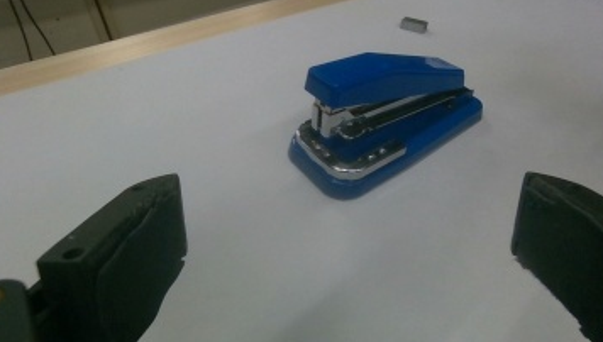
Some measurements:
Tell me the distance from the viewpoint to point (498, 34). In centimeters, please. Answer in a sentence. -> Relative to the camera, point (498, 34) sits at a depth of 34.7 centimeters.
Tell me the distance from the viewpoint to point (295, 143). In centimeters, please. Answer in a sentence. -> Relative to the camera, point (295, 143) sits at a depth of 21.7 centimeters.
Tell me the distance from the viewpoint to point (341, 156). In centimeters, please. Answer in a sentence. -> Relative to the camera, point (341, 156) sits at a depth of 19.8 centimeters.
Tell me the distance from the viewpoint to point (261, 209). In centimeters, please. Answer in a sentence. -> Relative to the camera, point (261, 209) sits at a depth of 19.4 centimeters.
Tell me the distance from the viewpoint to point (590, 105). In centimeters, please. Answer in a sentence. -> Relative to the camera, point (590, 105) sits at a depth of 26.3 centimeters.
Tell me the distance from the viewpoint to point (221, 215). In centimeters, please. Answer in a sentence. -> Relative to the camera, point (221, 215) sits at a depth of 19.1 centimeters.
